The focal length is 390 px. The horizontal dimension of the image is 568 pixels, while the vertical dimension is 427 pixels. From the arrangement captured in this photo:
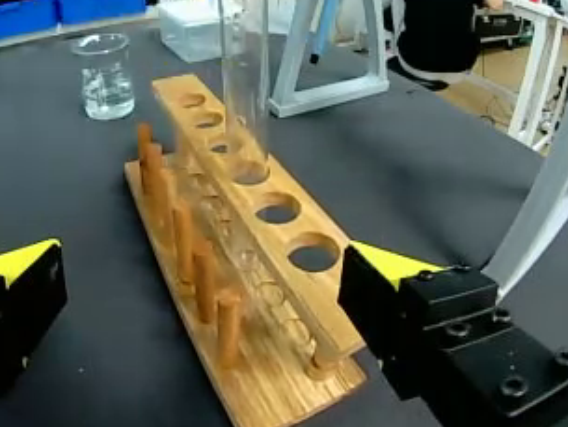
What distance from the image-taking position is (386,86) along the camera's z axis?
0.47 metres

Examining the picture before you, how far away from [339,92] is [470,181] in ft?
0.62

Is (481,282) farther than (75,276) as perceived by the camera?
No

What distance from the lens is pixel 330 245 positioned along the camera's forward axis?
6.59 inches

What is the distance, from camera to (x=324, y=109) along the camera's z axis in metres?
0.43

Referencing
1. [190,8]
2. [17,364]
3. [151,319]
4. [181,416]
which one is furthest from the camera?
[190,8]

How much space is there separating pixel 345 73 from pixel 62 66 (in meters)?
0.43

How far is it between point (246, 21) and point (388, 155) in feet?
0.85

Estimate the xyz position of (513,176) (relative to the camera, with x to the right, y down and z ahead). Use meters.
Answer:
(0.231, -0.021, 0.347)

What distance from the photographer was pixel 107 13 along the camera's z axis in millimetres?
1436

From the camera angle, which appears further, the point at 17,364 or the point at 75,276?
the point at 75,276

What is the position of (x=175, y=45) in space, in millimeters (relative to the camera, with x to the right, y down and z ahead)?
(-159, -249, 532)

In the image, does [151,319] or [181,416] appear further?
[151,319]

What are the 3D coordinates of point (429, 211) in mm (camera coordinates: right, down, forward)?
(119, 4, 309)

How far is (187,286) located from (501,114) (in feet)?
7.93

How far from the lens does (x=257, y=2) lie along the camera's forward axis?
13.4cm

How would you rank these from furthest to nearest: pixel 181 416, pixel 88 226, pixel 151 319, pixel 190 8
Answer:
pixel 190 8, pixel 88 226, pixel 151 319, pixel 181 416

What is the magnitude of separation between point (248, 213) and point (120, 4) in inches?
66.84

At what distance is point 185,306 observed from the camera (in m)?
0.22

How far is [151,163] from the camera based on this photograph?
234 mm

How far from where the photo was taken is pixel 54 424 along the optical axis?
161 millimetres

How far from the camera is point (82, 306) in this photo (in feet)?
0.72

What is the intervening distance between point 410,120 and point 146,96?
0.31 metres
